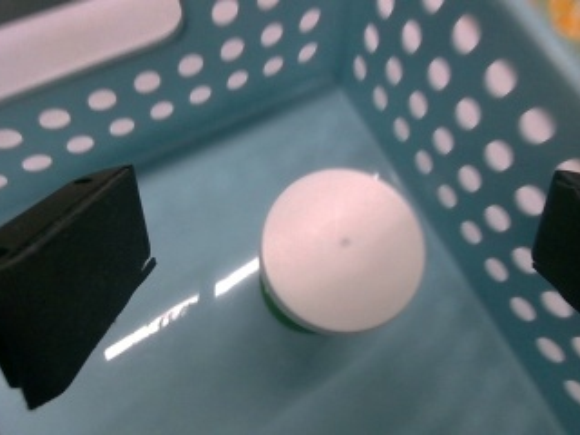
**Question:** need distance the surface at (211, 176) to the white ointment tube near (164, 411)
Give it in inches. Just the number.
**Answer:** not in view

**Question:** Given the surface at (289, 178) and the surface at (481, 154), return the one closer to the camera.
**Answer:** surface at (481, 154)

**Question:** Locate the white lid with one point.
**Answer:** (341, 247)

